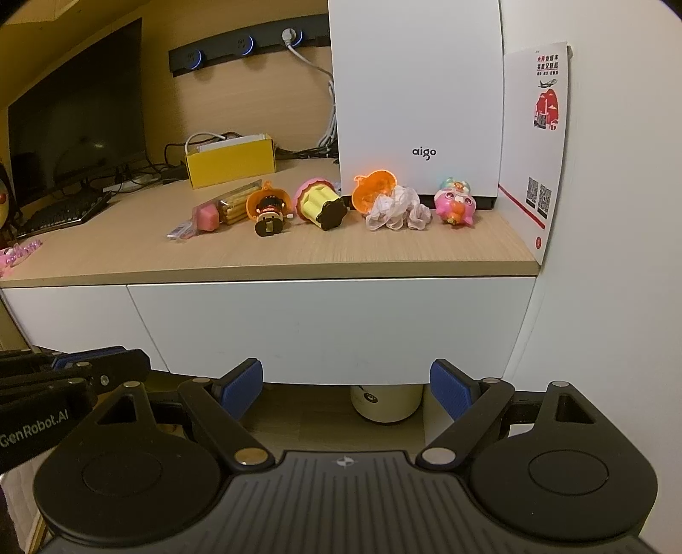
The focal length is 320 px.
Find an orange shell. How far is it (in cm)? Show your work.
Location: (382, 181)
Endpoints: (352, 202), (390, 171)
Size in pixels = sqrt((390 - 352)**2 + (202 - 171)**2) = 49 px
Physical size ~ 5.9 cm
Distance from the camera = focal length * physical size / size in pixels = 320 * 5.9 / 49 = 38.5 cm
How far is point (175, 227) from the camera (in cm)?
41.2
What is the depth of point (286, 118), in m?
0.717
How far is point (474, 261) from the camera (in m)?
0.282
